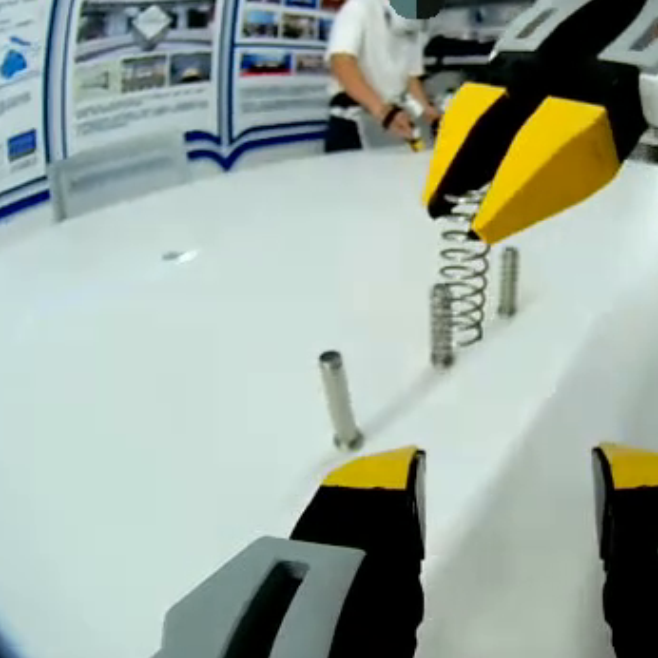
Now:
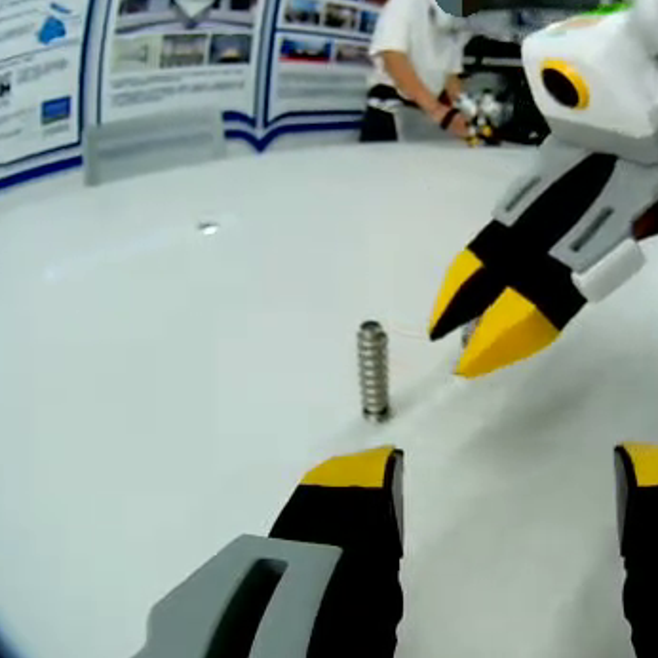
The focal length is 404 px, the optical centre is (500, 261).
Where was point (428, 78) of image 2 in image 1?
[383, 82]
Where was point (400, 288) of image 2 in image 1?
[368, 308]
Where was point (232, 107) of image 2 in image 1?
[196, 127]
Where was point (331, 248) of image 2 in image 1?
[299, 268]
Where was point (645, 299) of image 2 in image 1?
[618, 294]
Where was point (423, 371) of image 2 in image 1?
[396, 392]
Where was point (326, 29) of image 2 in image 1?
[284, 40]
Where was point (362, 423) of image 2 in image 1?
[335, 451]
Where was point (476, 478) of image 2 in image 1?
[455, 498]
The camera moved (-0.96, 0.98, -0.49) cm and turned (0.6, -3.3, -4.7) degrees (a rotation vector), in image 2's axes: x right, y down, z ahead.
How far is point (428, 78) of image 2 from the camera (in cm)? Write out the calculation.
In image 1: (383, 82)
Lens distortion: too large to triangulate
Depth ≈ 142.4 cm
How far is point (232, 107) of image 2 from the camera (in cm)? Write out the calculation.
In image 1: (196, 127)
Lens distortion: too large to triangulate
Depth ≈ 179.1 cm
